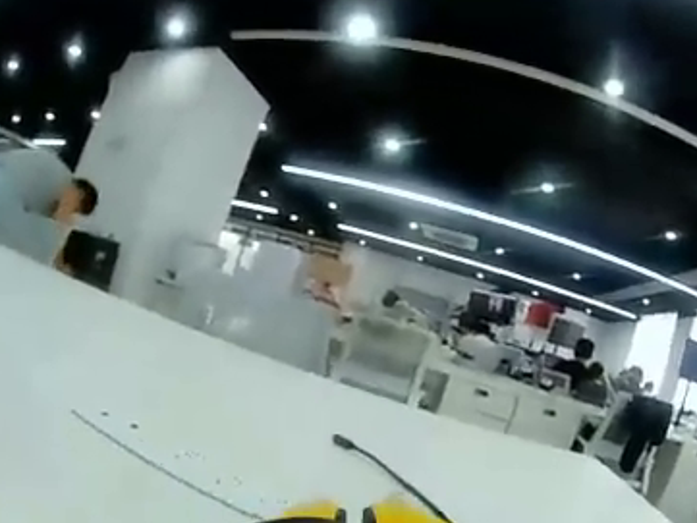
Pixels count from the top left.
The distance of the white pillar at pixel <182, 184> from the spot at pixel <564, 433> is about 3.04 metres.
Comparing the white pillar at pixel <182, 184> with the port strip at pixel <176, 473>, the object at greater depth is the white pillar.
Depth comparison of the spot at pixel <578, 120> and the spot at pixel <76, 261>: the farther is the spot at pixel <578, 120>.
The depth offset of the spot at pixel <232, 101> relative to the spot at pixel <20, 467> is 2.93 metres.
The z-distance from the camera to the spot at pixel <564, 433> is 1.89 metres.
